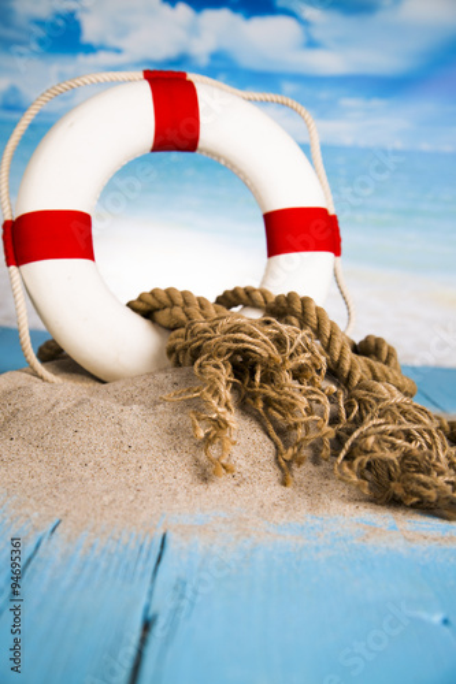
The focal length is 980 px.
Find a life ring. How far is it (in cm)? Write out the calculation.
Pixel: (107, 151)
Edges: (19, 268), (299, 148)
Size in the image = sqrt((299 - 19)^2 + (268 - 148)^2) = 305 px
Physical size ≈ 19.5 cm
Distance from the camera = focal length * physical size / size in the image = 980 * 19.5 / 305 = 62.7 cm
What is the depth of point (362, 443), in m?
0.488
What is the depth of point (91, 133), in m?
0.616
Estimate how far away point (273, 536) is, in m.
0.456
